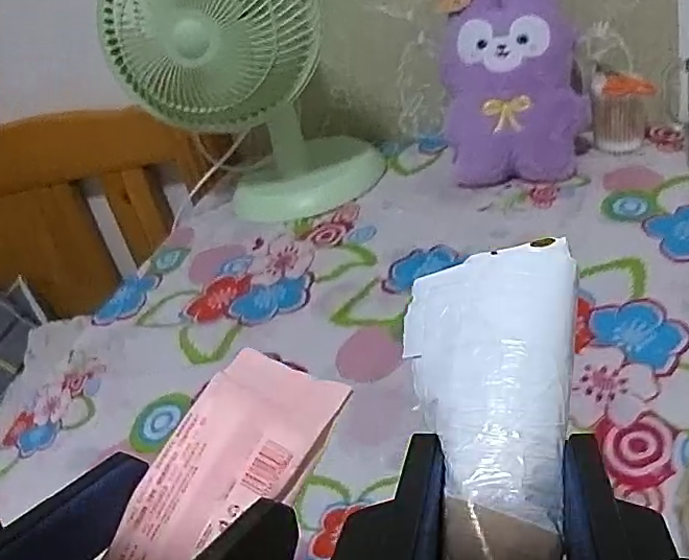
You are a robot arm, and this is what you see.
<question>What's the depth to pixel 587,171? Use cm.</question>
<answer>about 58.5 centimetres</answer>
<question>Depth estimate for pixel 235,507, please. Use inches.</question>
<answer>about 5.4 inches</answer>
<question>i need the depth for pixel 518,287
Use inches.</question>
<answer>about 4.7 inches</answer>
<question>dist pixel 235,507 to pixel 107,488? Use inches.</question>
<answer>about 1.3 inches</answer>
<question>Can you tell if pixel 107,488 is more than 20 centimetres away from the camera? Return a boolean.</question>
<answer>false</answer>
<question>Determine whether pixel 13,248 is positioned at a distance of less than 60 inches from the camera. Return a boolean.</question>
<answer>true</answer>
